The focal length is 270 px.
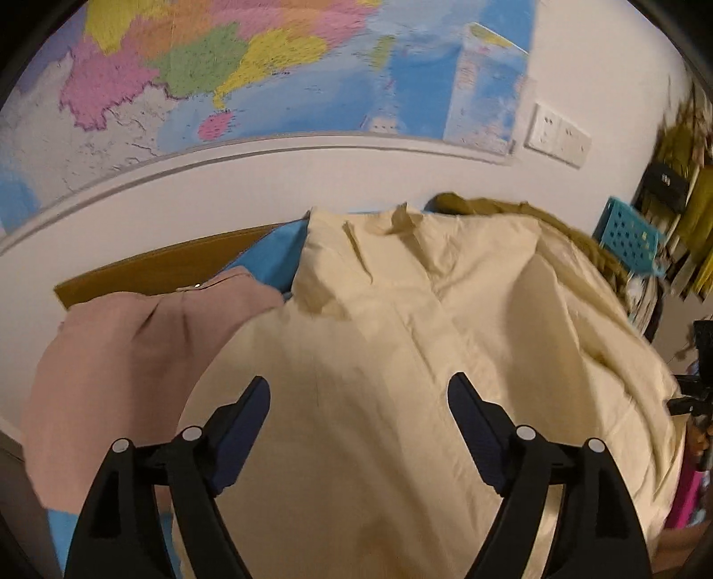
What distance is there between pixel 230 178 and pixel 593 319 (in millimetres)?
385

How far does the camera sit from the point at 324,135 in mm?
215

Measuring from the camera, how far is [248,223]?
247 mm

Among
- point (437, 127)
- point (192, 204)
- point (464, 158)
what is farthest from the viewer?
point (464, 158)

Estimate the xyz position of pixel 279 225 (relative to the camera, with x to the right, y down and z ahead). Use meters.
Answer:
(-0.079, -0.083, 0.261)

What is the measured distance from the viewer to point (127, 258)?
0.203m

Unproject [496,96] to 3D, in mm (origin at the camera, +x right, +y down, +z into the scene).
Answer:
(169, -257, 228)

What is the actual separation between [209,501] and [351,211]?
0.283 metres

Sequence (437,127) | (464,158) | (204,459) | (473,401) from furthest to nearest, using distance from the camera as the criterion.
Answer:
(464,158), (437,127), (473,401), (204,459)

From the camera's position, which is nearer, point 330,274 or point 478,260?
point 330,274

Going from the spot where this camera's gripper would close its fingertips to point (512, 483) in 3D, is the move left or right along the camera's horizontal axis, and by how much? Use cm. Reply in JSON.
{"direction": "right", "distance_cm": 4.2}

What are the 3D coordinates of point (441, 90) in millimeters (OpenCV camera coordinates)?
(88, -228, 211)

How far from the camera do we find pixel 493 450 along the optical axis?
70mm

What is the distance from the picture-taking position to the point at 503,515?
0.139 ft

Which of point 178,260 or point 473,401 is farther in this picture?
point 178,260

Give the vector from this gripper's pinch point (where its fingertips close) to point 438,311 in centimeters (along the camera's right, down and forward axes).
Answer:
(7.0, -3.1, 10.2)

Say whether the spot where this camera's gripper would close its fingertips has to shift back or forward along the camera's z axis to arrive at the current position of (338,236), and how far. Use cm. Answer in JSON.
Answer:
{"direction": "forward", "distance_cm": 12.3}

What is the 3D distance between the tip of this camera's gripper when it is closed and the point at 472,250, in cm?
19.3

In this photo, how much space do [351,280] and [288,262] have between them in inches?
3.10

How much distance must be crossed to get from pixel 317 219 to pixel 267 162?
0.078 meters

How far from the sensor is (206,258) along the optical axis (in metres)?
0.240

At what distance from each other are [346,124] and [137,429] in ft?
0.970

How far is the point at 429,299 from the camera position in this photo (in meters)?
0.241

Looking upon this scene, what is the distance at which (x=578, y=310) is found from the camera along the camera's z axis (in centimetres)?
22.0

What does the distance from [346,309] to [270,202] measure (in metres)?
0.134

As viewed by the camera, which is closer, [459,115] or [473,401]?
[473,401]

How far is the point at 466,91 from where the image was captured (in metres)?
0.217
